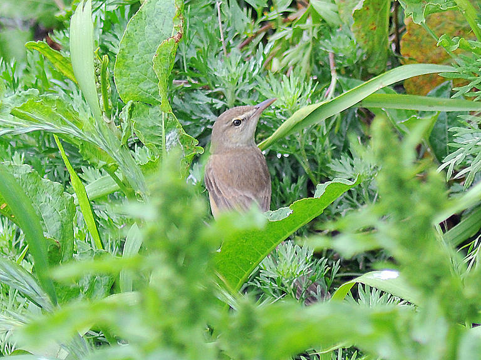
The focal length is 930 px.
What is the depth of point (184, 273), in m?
0.327
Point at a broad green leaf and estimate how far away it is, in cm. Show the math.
Pixel: (349, 99)
Edges: (258, 146), (452, 67)
Apparent span = sqrt((452 - 258)**2 + (146 - 67)**2) = 209 px
Physical span ~ 13.5 cm
Distance = focal length * physical span / apparent span = 930 * 13.5 / 209 = 60.1 cm
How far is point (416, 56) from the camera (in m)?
0.675
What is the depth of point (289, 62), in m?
0.698
